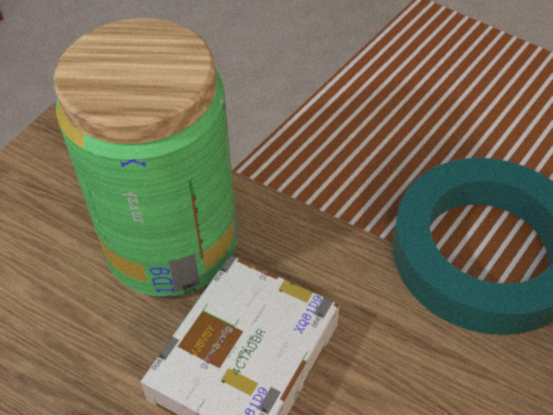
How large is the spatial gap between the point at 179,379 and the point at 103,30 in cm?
18.1

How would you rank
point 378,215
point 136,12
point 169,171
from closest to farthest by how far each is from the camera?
point 169,171
point 378,215
point 136,12

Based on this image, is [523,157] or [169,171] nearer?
[169,171]

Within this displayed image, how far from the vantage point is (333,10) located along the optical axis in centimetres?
202.0

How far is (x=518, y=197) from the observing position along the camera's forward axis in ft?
1.525

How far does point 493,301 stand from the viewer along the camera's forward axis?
41.0cm

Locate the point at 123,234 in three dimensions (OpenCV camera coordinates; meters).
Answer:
(-0.081, 0.014, 0.391)

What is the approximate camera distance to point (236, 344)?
39.3 centimetres

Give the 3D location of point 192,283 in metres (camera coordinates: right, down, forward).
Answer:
(-0.049, 0.044, 0.430)

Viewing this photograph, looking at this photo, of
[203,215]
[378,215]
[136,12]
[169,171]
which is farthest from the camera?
[136,12]

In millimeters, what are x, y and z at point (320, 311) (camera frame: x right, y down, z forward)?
(24, 57, 405)

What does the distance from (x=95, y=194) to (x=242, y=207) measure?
0.131 m

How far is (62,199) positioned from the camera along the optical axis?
0.489m

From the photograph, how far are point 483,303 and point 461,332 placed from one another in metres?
0.026

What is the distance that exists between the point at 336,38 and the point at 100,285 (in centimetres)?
160.1

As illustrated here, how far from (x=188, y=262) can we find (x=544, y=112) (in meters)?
0.293

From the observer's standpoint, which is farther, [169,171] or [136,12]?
[136,12]

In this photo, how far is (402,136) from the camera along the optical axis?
0.525 meters

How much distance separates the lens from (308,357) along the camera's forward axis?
0.389 metres

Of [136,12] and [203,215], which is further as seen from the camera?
[136,12]

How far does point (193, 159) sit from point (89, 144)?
49 mm

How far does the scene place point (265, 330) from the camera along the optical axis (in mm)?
398

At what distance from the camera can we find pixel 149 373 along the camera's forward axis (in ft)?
1.258
